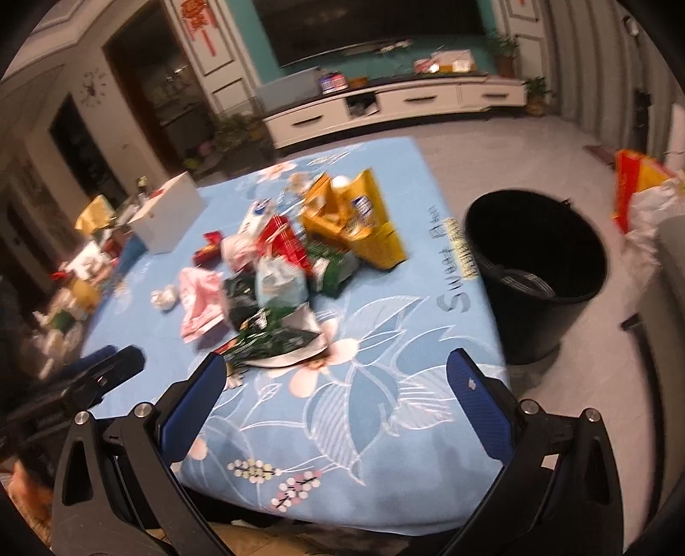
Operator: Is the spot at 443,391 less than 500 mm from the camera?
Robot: Yes.
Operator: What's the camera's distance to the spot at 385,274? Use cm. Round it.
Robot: 31 cm.
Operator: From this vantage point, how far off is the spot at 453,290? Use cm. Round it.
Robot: 27 cm.
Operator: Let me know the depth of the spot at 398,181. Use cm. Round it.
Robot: 44 cm.
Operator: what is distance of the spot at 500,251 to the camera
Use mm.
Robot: 386 mm.
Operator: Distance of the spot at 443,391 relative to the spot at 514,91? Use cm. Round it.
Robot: 226 cm.
